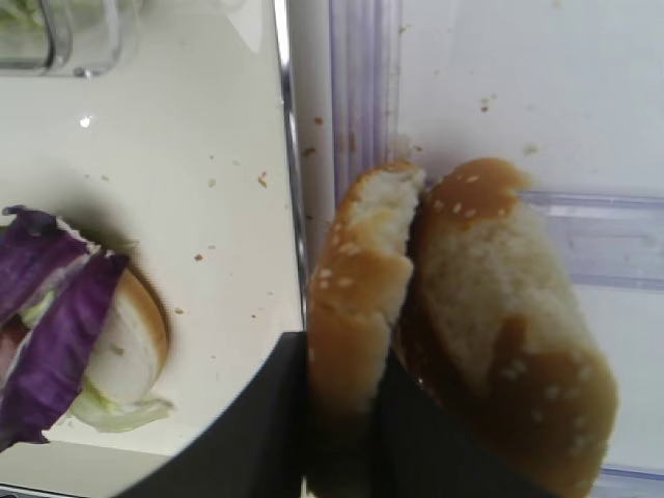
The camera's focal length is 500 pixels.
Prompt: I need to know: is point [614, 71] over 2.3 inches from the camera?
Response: yep

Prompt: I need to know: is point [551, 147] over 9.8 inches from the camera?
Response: nope

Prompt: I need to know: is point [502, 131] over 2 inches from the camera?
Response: yep

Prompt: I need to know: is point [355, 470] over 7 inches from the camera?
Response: nope

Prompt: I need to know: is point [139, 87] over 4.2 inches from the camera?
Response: yep

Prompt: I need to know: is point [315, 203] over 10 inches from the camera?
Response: nope

